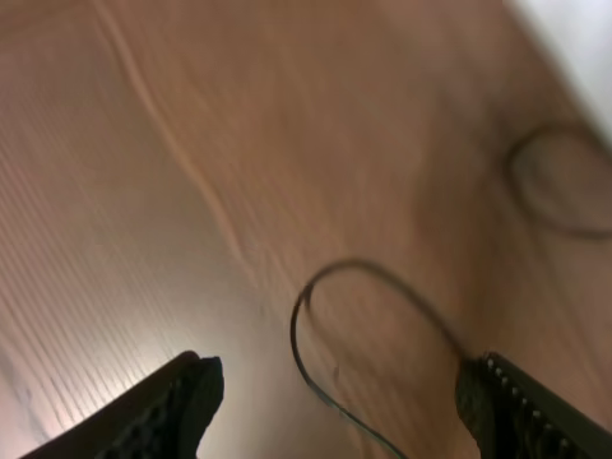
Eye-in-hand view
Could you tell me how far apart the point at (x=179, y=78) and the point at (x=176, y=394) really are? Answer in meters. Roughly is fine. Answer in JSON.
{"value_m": 0.33}
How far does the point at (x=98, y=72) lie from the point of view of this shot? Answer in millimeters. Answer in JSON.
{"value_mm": 354}
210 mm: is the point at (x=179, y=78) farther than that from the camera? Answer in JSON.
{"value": true}
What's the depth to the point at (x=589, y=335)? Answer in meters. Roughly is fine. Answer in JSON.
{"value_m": 0.35}
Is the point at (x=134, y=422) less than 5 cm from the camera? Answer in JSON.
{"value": false}
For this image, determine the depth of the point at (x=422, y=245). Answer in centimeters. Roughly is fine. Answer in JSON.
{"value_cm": 35}
